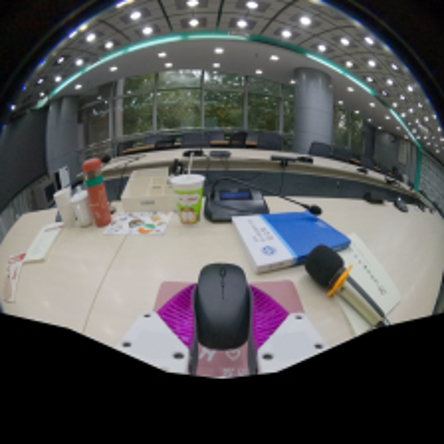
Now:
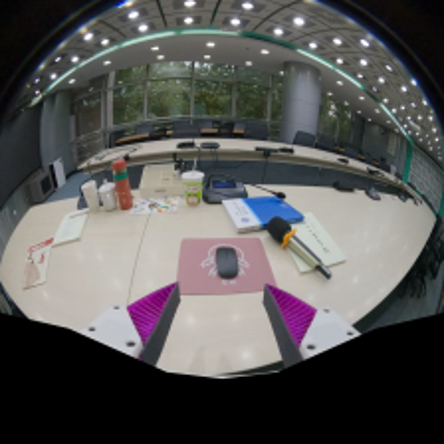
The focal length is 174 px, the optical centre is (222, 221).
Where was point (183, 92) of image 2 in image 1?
[195, 106]
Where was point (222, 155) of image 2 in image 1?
[234, 165]
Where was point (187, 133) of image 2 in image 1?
[196, 144]
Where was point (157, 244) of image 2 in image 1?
[124, 287]
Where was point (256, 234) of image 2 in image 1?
[287, 275]
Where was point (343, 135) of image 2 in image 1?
[355, 147]
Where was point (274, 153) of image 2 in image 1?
[292, 163]
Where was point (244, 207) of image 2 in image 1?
[266, 227]
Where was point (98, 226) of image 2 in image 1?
[65, 247]
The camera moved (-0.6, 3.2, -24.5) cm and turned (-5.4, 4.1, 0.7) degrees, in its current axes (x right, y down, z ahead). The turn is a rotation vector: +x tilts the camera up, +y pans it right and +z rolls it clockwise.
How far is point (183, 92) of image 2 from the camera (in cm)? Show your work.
In image 1: (195, 106)
Lens distortion: too large to triangulate
Estimated depth ≈ 399.6 cm
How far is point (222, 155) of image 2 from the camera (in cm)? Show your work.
In image 1: (234, 165)
Lens distortion: small
Corrected for the turn = (234, 165) rotated by (5.4, -4.1, -0.7) degrees = (221, 146)
Shift in y = 146 − 155 = -9 px, too small to triangulate
Estimated depth ≈ 180.0 cm
